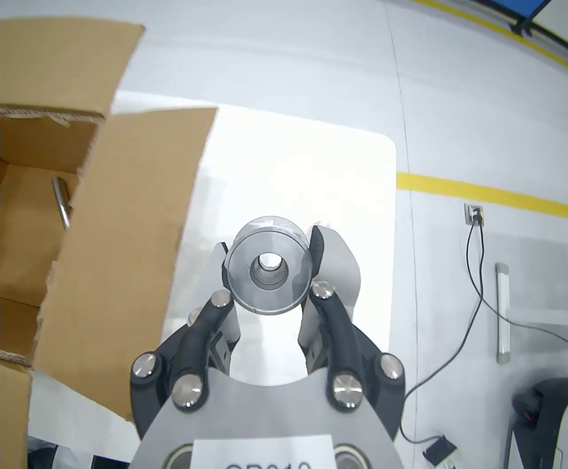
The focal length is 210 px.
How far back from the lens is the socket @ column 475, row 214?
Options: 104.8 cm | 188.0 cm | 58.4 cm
104.8 cm
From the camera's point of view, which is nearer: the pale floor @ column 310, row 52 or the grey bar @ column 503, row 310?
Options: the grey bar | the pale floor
the grey bar
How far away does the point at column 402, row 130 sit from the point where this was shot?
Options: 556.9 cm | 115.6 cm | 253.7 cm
115.6 cm
